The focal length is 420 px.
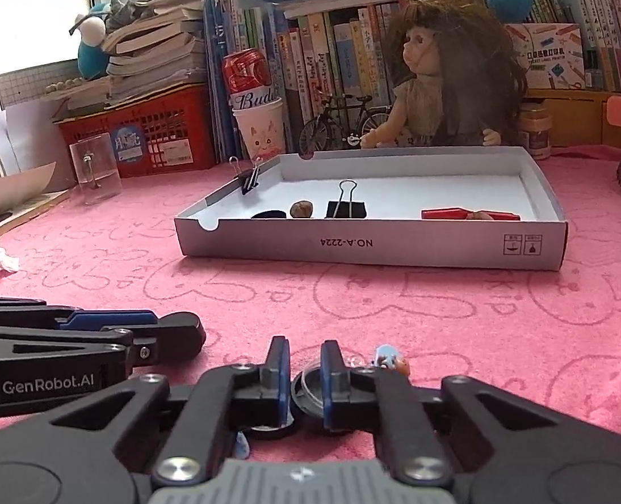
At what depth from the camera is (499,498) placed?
0.047m

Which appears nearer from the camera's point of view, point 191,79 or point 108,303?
point 108,303

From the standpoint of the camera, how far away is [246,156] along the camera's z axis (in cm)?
70.7

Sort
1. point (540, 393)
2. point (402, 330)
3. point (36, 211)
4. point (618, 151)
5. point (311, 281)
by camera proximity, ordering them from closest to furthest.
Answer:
point (540, 393) < point (402, 330) < point (311, 281) < point (618, 151) < point (36, 211)

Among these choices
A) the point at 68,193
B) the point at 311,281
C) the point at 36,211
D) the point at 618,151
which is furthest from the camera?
the point at 68,193

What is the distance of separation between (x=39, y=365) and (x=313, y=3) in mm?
654

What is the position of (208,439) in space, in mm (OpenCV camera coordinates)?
(-17, 32, 65)

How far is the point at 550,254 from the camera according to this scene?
0.814 ft

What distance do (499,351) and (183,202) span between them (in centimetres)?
43.4

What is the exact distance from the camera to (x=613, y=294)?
8.49 inches

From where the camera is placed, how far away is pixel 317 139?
657 mm

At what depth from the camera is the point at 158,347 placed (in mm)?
179

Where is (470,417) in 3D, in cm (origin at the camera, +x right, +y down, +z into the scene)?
(3.0, 3.1, 7.1)

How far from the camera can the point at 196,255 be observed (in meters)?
0.350

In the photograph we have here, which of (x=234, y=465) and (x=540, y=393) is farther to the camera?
(x=540, y=393)

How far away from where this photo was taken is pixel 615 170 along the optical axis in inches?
16.76

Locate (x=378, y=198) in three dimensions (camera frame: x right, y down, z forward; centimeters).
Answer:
(6.9, -5.4, 42.4)

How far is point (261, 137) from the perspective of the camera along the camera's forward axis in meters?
0.618

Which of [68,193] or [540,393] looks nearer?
[540,393]

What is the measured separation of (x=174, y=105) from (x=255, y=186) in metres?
0.323

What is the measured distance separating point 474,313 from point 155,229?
34.3 cm

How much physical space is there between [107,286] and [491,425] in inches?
12.92

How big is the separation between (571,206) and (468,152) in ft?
0.467
